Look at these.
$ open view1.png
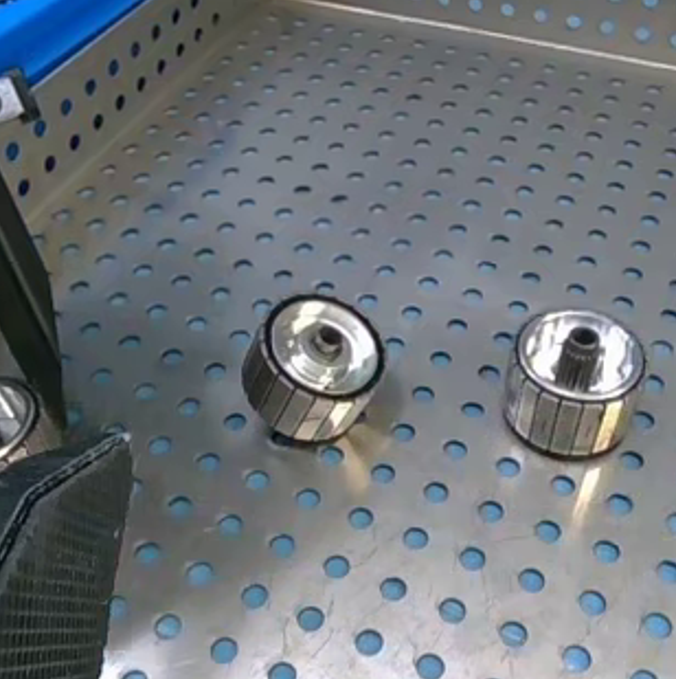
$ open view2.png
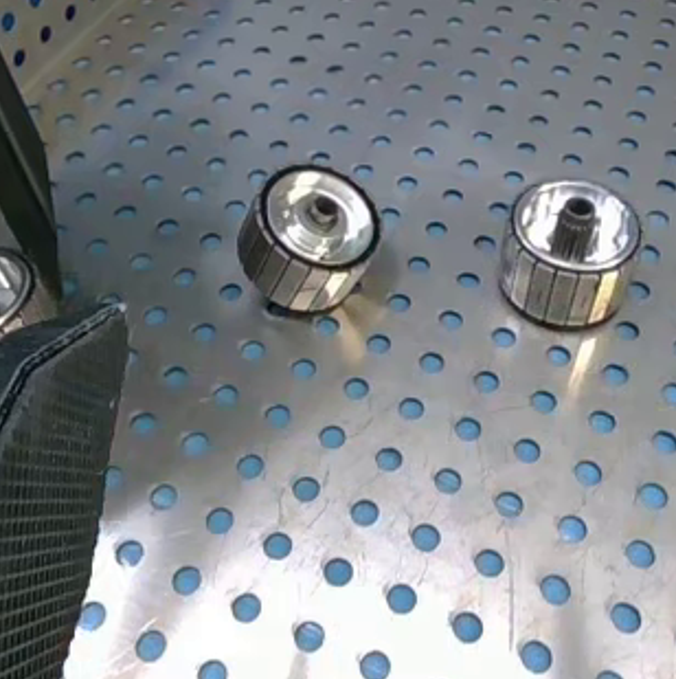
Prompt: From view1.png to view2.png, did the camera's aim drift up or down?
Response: down

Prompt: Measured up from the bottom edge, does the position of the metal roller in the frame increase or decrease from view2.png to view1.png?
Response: decrease

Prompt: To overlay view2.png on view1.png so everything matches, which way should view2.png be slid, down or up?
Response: down

